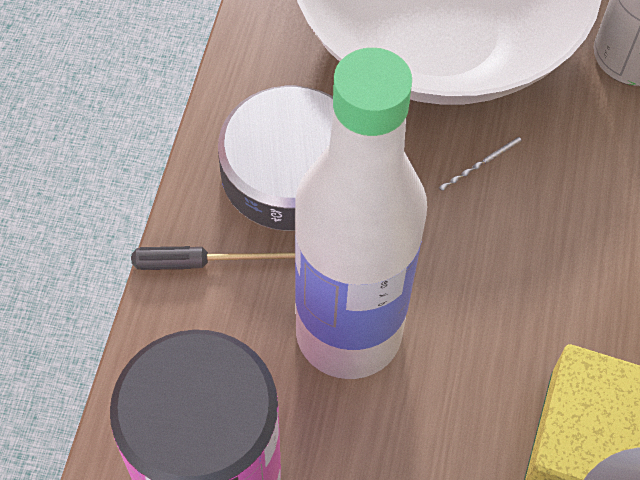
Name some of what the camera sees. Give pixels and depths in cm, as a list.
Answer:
- screwdriver (189, 257): 64.0 cm

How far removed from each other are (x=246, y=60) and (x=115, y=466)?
0.275 metres

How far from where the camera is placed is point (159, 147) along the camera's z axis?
1.816m

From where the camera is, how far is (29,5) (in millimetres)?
1954

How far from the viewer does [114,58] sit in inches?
74.86

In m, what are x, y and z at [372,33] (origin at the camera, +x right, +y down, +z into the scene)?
(0.034, -0.134, 0.730)

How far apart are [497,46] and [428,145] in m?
0.088

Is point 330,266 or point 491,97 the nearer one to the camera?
point 330,266

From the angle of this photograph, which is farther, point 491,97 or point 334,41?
point 334,41

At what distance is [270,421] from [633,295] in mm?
258

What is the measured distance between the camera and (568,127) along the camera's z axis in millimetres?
702

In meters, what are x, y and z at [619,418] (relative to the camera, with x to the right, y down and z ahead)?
(0.151, 0.090, 0.570)

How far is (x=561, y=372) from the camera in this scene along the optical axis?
0.582 m

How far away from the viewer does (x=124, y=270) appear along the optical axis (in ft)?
5.603

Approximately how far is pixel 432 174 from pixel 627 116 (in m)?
0.132

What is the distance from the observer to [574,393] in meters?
0.576

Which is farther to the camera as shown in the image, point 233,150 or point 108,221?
point 108,221

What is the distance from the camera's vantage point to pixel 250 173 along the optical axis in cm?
64.0
